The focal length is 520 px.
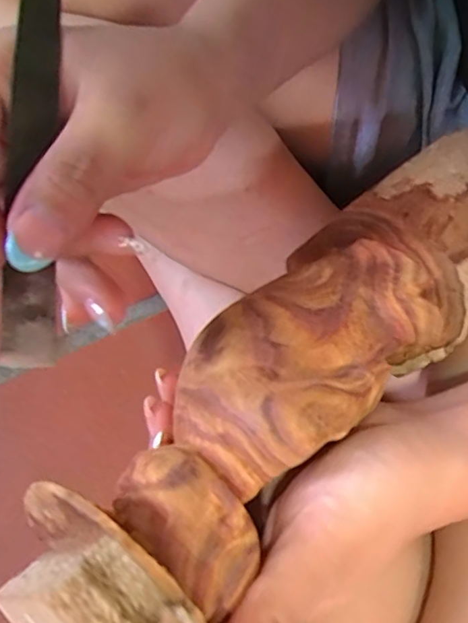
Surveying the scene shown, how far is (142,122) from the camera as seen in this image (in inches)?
6.58

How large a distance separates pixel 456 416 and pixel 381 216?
0.09 metres

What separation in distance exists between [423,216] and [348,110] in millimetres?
149

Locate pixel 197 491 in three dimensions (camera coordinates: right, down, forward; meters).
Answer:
(-0.010, 0.051, 0.150)

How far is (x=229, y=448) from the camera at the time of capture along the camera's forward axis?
0.531 feet

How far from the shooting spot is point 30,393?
0.38 metres

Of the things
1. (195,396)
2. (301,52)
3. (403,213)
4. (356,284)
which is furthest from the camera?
(301,52)

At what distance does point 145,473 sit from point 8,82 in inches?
5.00

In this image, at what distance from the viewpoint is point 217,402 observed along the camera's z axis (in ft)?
0.55

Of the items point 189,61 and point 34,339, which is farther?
point 189,61

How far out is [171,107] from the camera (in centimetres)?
17.5

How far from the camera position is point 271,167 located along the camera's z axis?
316mm

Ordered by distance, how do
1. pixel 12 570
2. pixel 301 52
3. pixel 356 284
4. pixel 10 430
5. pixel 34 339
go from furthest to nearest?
pixel 10 430 → pixel 12 570 → pixel 301 52 → pixel 356 284 → pixel 34 339

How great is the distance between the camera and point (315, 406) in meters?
0.16

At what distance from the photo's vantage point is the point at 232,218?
31.2cm

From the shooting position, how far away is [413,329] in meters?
0.22

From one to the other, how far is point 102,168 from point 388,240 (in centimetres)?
13.4

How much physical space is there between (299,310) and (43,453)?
0.826ft

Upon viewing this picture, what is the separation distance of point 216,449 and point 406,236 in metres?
0.13

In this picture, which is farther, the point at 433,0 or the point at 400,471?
the point at 433,0

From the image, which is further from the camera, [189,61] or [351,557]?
[189,61]

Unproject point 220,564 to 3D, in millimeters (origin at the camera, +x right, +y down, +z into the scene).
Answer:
(-3, 69, 143)

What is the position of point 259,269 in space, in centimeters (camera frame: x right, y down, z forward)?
(1.6, -2.7, 32.7)
